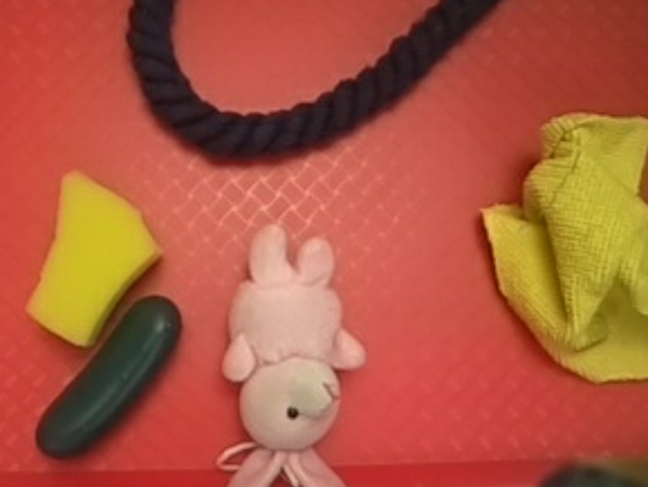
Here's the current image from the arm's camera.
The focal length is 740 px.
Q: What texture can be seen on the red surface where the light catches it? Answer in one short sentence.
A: The red surface has a raised crisscross pattern of small diamond shapes.
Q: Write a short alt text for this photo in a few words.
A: Pink plush toy among assorted items on red
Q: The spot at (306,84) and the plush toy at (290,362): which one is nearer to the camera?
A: plush toy at (290,362)
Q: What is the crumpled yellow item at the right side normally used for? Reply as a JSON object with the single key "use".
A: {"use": "wiping and cleaning surfaces"}
